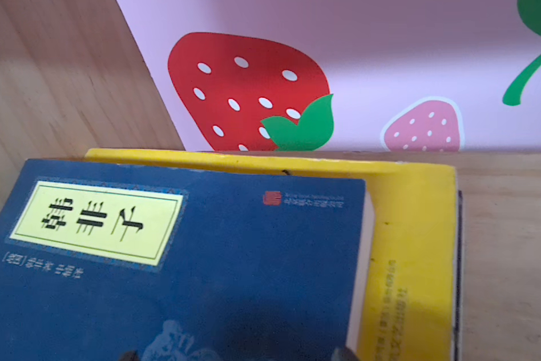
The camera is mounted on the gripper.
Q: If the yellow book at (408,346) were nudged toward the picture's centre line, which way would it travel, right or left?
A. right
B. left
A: B
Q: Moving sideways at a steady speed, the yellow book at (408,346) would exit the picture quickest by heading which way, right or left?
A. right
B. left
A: A
